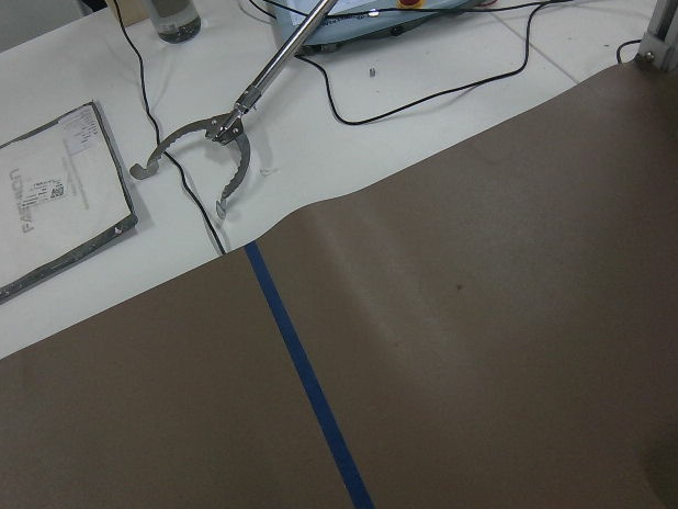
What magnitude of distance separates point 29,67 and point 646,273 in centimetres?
89.1

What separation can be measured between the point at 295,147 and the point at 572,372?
406mm

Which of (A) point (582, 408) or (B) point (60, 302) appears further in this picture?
(B) point (60, 302)

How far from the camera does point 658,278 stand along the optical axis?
33.2 cm

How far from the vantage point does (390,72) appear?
65.0 centimetres

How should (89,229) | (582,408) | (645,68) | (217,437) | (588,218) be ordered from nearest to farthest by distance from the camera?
(582,408), (217,437), (588,218), (645,68), (89,229)

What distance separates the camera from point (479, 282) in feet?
1.157

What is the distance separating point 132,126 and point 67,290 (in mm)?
248

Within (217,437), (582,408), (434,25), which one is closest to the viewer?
(582,408)

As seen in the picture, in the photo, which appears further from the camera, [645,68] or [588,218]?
[645,68]

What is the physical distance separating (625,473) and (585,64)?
491mm

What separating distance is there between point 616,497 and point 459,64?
0.519m

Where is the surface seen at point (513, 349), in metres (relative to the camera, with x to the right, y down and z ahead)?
(0.111, 0.060, 0.323)

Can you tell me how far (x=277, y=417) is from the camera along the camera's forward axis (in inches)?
12.82

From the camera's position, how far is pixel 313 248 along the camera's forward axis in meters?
0.390

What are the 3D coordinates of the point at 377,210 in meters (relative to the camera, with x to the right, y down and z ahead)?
(0.031, -0.035, 0.401)

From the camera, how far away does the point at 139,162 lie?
2.102 feet

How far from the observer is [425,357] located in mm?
330

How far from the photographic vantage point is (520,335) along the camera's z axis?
1.075 ft

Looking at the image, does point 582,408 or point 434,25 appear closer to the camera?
point 582,408

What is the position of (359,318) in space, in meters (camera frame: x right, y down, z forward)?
(0.014, 0.044, 0.353)

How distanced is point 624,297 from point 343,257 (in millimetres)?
190

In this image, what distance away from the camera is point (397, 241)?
1.254 feet
